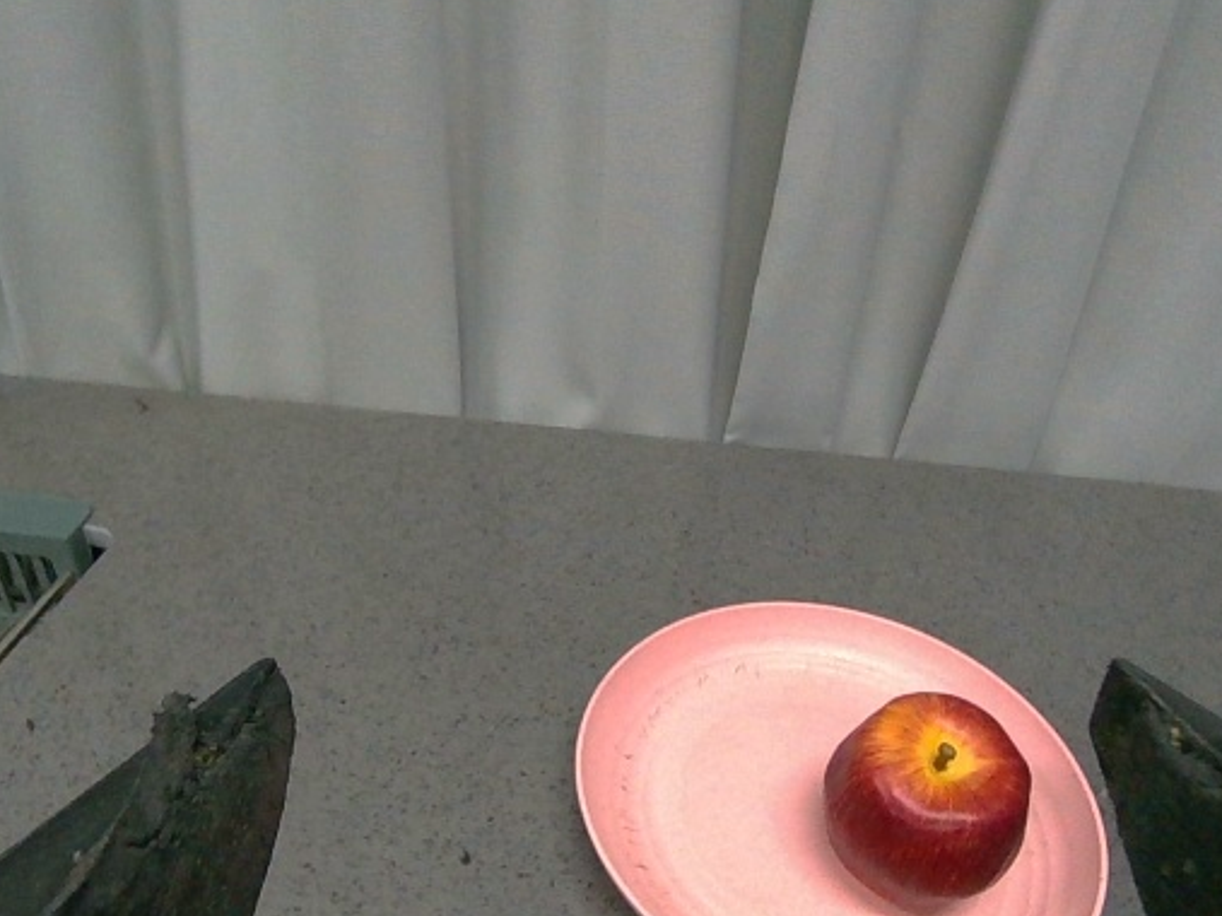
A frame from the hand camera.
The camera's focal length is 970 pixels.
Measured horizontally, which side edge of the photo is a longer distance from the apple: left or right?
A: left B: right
A
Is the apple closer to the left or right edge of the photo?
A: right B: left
A
